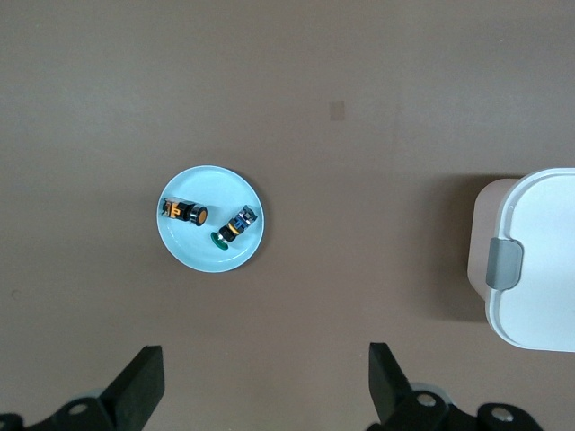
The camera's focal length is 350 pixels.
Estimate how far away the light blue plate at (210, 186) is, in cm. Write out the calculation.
True size: about 18.8 cm
Edges: (171, 180), (249, 258)
Apparent size = sqrt((249 - 171)^2 + (258 - 180)^2) = 110 px
Depth = focal length * true size / apparent size = 350 * 18.8 / 110 = 59.8 cm
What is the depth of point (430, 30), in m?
0.522
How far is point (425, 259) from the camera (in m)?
0.592
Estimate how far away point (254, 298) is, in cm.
63.1
